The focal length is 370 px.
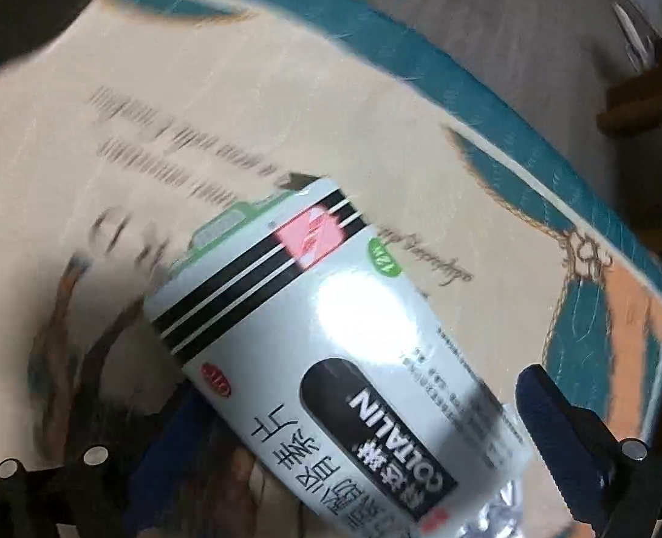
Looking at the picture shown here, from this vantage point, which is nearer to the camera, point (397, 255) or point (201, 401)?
point (201, 401)

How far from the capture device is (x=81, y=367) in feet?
0.333

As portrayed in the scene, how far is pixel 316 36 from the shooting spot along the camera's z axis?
13.8 centimetres

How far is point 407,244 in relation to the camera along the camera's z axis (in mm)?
143

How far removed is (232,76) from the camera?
127mm

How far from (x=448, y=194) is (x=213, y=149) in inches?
3.80

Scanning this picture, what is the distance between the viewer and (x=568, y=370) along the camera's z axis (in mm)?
165

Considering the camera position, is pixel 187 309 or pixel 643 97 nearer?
pixel 187 309

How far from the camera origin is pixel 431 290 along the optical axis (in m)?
0.144

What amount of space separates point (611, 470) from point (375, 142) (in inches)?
5.36

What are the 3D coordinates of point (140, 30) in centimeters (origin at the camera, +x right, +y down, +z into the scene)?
(-8.1, -9.7, 11.7)

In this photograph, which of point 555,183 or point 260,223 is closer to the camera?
point 260,223

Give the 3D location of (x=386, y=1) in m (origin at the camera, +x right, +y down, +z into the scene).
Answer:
(0.073, -0.401, 0.452)

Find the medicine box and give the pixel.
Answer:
[342, 384]

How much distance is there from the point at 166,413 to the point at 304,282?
5.4 cm

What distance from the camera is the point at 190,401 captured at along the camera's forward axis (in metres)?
0.098

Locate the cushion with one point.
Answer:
(3, 245)

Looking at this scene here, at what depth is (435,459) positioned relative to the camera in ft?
0.348

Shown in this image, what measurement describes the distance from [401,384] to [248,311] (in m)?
0.050
